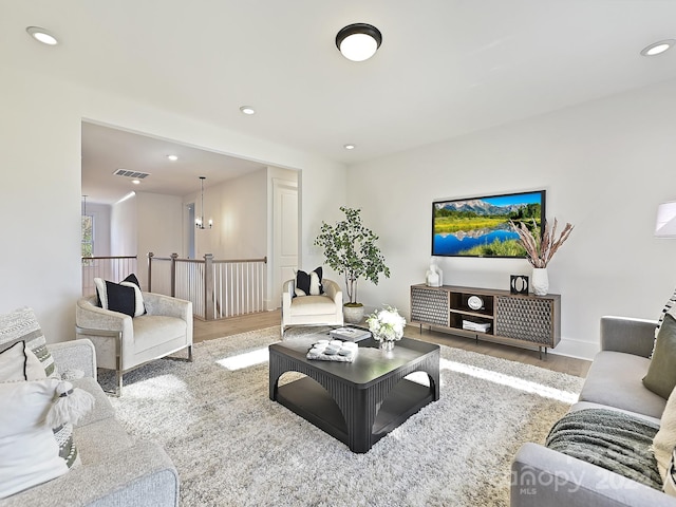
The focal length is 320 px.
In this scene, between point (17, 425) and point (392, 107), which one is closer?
point (17, 425)

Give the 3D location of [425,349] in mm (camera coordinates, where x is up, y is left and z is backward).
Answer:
(-689, -628, -2279)

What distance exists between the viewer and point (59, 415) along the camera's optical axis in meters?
0.73

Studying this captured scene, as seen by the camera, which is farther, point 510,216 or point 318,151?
point 318,151

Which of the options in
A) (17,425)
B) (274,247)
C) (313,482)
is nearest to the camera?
(17,425)

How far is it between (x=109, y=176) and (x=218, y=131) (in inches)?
162

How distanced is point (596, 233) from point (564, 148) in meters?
0.94

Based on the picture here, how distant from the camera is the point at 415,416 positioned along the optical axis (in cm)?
206

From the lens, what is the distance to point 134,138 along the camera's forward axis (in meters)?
4.30

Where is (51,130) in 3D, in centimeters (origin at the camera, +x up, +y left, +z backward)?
(108, 251, -277)

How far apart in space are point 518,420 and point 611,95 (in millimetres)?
3137

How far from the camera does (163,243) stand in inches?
324

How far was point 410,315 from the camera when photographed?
4.42 m

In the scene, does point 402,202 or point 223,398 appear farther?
point 402,202

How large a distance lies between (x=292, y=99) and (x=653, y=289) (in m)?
3.78

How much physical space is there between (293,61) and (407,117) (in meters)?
1.55

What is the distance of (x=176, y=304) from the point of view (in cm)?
303

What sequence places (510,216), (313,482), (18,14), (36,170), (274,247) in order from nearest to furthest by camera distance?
(313,482)
(18,14)
(36,170)
(510,216)
(274,247)

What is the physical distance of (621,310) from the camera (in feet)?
9.84

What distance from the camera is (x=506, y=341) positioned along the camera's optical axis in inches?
138

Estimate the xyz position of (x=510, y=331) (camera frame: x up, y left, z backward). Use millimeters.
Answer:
(-816, -1815, -3324)

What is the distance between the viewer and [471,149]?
4.00 metres

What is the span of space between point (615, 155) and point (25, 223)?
17.5ft
